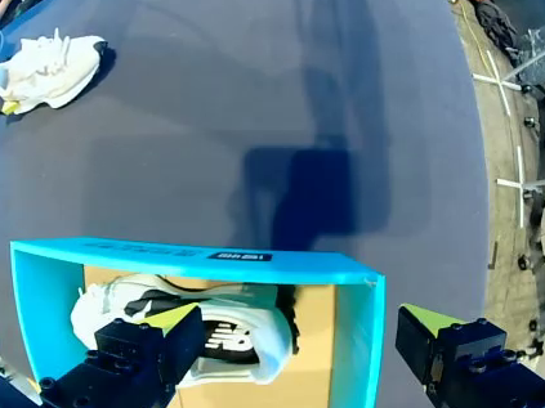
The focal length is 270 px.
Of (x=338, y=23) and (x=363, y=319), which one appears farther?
(x=338, y=23)

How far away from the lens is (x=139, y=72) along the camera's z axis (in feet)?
1.143

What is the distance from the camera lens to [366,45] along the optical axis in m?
0.337

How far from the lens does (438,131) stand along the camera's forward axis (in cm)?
32.3

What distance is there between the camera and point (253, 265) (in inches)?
7.91

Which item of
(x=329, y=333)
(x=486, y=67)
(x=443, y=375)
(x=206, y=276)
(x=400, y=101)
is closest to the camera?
(x=443, y=375)

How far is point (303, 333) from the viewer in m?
0.303

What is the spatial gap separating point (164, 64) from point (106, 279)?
317 mm

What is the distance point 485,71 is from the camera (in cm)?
110.4

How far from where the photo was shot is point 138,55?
13.85 inches

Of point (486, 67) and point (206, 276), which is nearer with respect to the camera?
point (206, 276)

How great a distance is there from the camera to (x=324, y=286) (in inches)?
12.06

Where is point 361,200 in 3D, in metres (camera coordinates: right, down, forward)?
(0.108, -0.005, 0.320)

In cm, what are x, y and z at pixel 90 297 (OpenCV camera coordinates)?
(-22.3, 11.1, 26.2)

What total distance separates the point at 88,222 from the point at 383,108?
44.6 cm

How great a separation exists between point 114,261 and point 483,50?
6.504 feet

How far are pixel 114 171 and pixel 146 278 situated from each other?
15.8cm

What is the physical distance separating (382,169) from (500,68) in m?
1.711

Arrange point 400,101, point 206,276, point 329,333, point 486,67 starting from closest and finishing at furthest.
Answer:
point 206,276
point 329,333
point 400,101
point 486,67

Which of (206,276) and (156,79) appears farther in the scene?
(156,79)

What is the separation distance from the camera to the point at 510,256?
102.4 cm

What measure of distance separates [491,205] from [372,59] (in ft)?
3.967

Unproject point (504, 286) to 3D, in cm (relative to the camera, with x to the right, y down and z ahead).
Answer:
(122.3, 44.9, 101.2)
